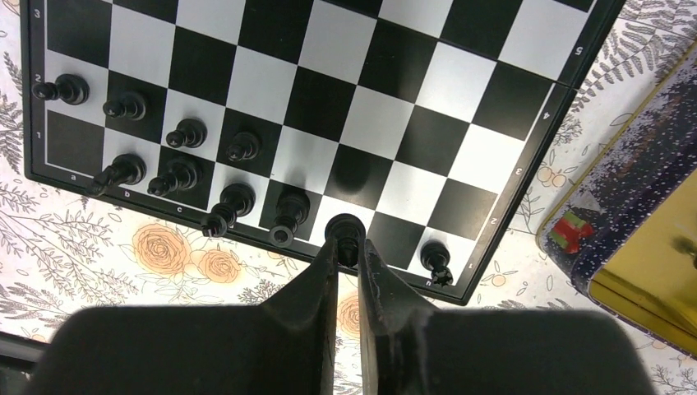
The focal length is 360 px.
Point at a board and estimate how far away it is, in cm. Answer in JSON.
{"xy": [400, 98], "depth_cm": 18.3}
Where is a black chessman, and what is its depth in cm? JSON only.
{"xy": [236, 205], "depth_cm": 19.2}
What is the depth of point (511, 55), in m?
0.175
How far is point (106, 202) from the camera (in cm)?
22.9
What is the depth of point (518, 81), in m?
0.179
